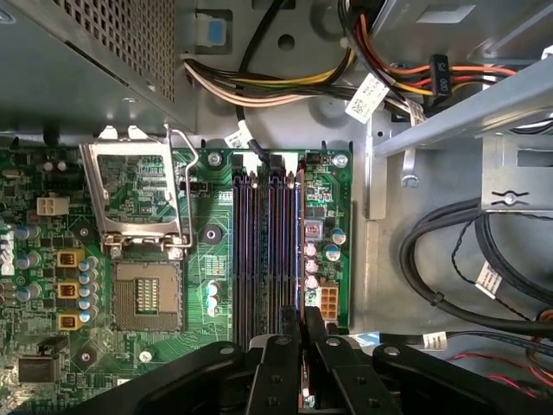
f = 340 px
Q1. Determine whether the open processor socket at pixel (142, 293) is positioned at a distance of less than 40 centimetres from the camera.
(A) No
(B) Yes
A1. B

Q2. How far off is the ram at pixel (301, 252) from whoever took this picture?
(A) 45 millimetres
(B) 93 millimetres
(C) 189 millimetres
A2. C

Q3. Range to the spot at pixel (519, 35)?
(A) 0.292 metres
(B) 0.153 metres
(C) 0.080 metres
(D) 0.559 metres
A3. B

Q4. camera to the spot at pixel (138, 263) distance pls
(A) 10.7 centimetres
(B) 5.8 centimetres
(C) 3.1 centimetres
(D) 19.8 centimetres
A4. D

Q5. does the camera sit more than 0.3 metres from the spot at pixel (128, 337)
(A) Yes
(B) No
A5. B

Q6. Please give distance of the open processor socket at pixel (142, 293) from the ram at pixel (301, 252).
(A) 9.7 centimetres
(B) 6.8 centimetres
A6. A

